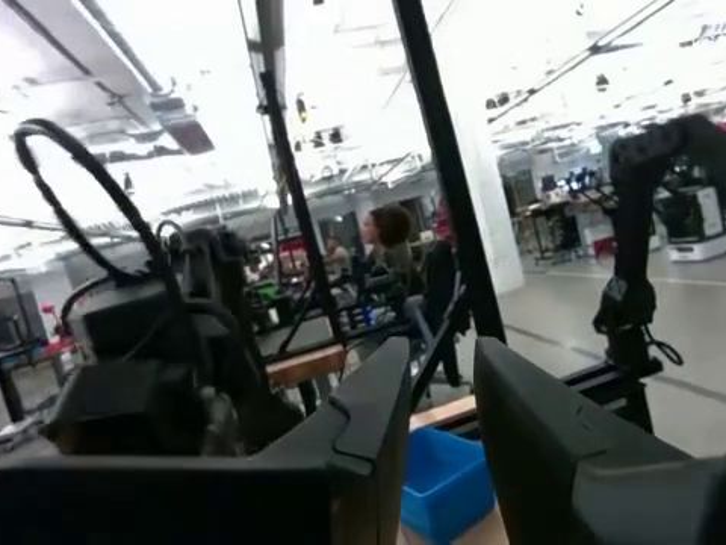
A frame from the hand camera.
Could you work out the distance between the spot at [696, 43] and the spot at [366, 167]?
(1) 531 centimetres
(2) 351 centimetres
(3) 232 centimetres
(4) 154 centimetres

(2)

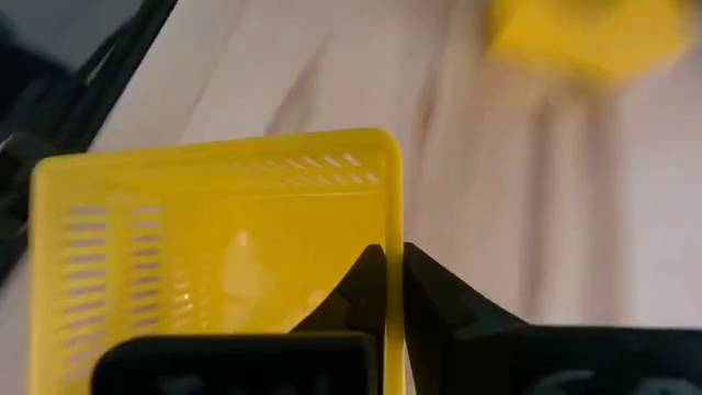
Could you work out the distance between the spot at [659, 376] and the spot at [604, 295]?
(1) 6 centimetres
(2) 13 centimetres
(3) 56 centimetres
(4) 27 centimetres

(4)

